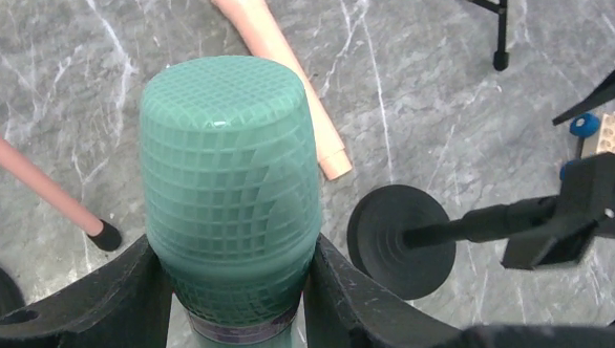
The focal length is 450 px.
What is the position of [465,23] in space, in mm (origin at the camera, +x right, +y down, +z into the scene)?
(182, -175, 549)

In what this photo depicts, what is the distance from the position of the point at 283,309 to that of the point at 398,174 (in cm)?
36.2

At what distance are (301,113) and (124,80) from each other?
0.345m

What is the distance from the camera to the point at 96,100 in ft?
1.247

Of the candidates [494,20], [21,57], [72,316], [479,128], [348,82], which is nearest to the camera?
[72,316]

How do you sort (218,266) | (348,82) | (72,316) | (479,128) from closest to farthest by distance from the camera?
(72,316) < (218,266) < (348,82) < (479,128)

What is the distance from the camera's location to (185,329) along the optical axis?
361 mm

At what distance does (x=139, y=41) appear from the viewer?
1.332ft

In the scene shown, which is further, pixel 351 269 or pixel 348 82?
pixel 348 82

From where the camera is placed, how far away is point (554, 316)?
0.491m

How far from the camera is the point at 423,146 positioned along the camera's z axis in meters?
0.486

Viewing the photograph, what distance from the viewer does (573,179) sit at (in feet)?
0.838

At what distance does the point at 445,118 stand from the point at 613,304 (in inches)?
10.78

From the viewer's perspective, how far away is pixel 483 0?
0.519 m

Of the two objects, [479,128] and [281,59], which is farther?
[479,128]

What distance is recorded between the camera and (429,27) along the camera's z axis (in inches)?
20.82

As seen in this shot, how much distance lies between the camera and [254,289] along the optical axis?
0.351 feet

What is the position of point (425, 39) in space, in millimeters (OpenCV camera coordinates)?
(130, -150, 523)

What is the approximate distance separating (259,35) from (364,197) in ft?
0.594

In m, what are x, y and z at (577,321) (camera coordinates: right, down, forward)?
(0.283, 0.155, 0.500)

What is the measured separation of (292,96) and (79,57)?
14.24 inches

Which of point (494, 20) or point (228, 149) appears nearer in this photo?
point (228, 149)

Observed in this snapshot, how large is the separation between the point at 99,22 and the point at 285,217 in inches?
14.96
